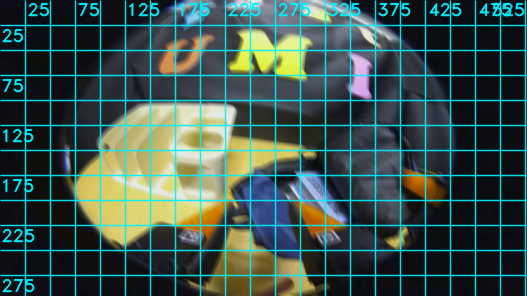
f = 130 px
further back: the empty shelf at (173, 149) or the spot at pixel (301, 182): The spot at pixel (301, 182)
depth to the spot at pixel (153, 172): 23.9 centimeters
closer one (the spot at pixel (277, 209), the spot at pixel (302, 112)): The spot at pixel (277, 209)
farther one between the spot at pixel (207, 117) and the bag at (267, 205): The spot at pixel (207, 117)
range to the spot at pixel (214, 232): 7.5 centimeters
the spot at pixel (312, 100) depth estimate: 52.5 centimeters
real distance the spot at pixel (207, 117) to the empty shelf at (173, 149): 13.5 centimeters
